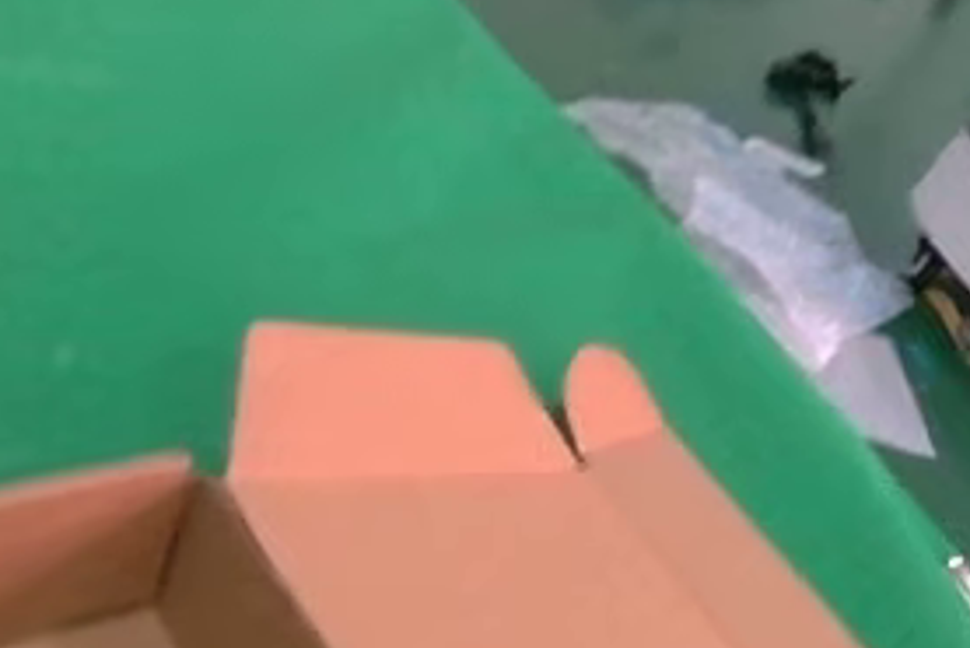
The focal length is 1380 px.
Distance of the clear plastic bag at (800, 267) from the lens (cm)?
212.7 centimeters.
